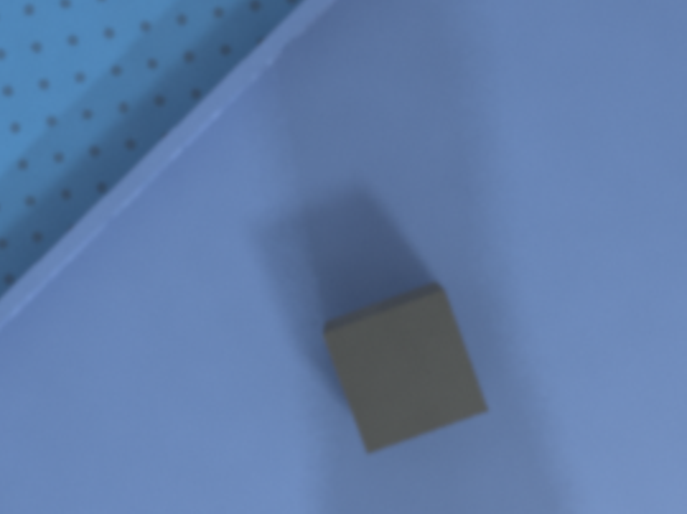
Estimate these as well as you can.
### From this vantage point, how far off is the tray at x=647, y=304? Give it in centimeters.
29.5

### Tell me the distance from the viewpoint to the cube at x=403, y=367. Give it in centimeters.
26.9

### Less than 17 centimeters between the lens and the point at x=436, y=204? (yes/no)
no

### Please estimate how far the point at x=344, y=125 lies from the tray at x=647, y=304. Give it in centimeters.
8.0

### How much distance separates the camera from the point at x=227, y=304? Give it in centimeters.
29.6

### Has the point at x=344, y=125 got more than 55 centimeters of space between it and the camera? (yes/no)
no

